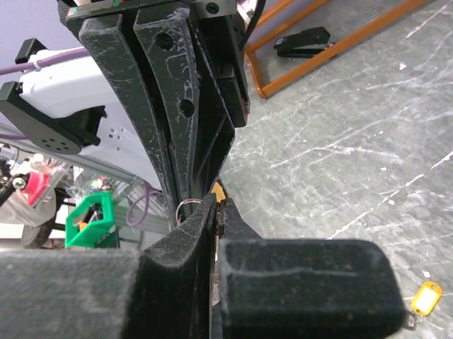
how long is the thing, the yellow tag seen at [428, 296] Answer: Approximately 48mm.
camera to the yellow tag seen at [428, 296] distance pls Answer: Approximately 375mm.
